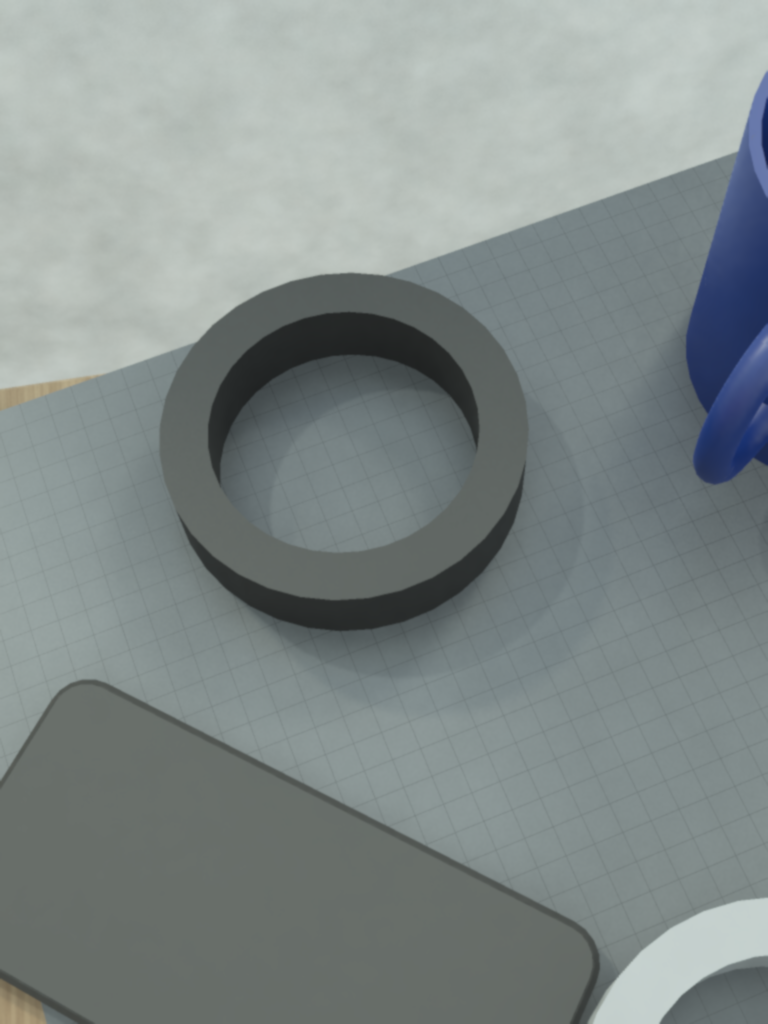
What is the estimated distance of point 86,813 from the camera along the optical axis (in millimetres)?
364

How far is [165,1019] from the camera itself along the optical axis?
34.2cm

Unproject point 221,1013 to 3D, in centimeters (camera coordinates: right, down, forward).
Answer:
(-4.0, 12.2, 34.2)

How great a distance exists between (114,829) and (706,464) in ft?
0.583

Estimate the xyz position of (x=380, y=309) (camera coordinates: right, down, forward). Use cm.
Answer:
(-0.1, -5.9, 40.6)

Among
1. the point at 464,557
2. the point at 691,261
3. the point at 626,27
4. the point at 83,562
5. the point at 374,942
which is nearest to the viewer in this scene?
the point at 374,942

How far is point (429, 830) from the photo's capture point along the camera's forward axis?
0.367 metres

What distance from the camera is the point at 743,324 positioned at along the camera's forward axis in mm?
368

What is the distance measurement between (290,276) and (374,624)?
0.576 m

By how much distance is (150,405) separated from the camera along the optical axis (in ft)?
1.390

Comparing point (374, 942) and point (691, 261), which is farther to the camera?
point (691, 261)

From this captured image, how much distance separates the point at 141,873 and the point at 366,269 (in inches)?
24.93

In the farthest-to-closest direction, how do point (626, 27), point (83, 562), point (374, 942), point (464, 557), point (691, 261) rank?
1. point (626, 27)
2. point (691, 261)
3. point (83, 562)
4. point (464, 557)
5. point (374, 942)

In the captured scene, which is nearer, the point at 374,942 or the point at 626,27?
the point at 374,942

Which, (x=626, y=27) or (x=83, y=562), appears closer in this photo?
(x=83, y=562)

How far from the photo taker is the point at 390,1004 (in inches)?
13.43

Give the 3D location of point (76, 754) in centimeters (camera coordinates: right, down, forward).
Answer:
(-8.1, 6.4, 37.1)

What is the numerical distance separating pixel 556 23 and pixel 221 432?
0.442 metres

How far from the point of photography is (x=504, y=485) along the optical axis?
1.250 ft

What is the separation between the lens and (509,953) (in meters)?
0.345

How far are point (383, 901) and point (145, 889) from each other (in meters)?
0.060

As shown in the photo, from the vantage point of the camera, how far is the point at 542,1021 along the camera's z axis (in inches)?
13.31

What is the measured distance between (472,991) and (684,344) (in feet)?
0.656
